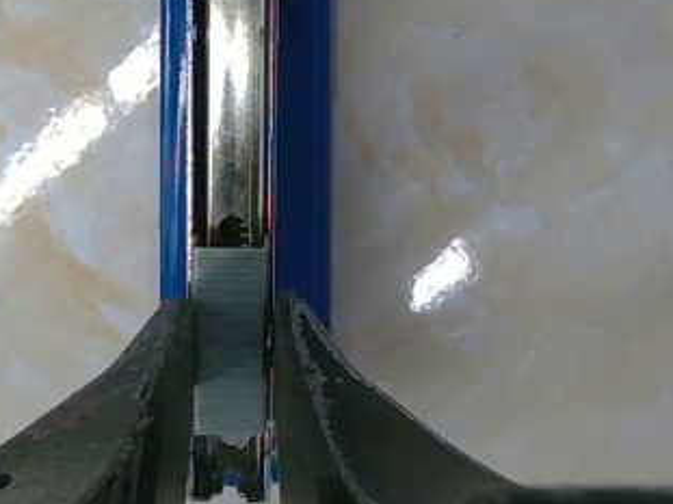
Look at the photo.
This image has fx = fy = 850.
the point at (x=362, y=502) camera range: 0.07 metres
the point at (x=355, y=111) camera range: 0.17 metres
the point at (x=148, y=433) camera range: 0.09 metres
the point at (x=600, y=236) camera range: 0.18 metres
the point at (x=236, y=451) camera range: 0.15 metres
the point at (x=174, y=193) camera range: 0.17 metres
